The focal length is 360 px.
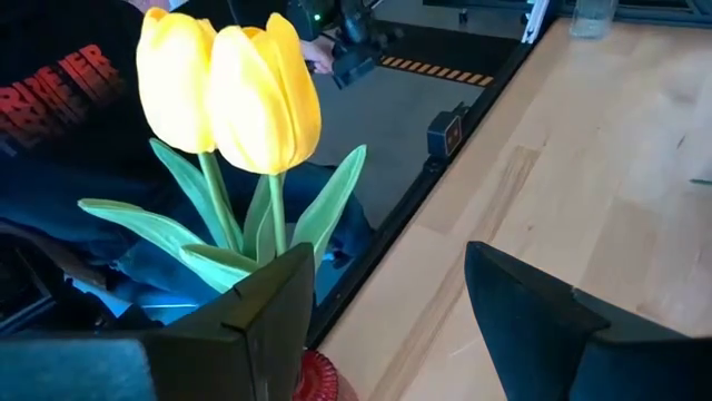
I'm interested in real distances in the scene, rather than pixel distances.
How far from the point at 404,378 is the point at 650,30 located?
2.245ft

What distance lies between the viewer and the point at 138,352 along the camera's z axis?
3.4 centimetres

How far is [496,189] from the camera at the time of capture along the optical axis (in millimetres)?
455

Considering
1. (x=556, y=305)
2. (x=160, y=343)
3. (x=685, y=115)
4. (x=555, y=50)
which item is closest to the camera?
(x=160, y=343)

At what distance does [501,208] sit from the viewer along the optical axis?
1.430ft

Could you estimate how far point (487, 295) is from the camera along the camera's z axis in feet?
0.29

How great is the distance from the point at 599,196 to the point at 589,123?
5.26 inches

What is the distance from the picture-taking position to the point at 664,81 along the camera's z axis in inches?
20.11

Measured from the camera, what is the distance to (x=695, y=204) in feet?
1.26

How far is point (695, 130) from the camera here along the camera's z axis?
1.464ft

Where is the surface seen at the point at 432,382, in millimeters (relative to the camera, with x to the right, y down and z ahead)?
(72, 171, 332)

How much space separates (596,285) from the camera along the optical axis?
35.4 cm

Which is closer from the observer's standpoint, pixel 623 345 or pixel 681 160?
pixel 623 345

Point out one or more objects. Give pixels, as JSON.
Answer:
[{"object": "small red vase", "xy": [317, 373]}]

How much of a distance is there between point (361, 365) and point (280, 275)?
0.31 m

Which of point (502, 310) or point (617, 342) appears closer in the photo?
point (617, 342)

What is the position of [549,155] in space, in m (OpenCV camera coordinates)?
(0.257, -0.057, 0.472)

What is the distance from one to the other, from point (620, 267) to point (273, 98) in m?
0.40
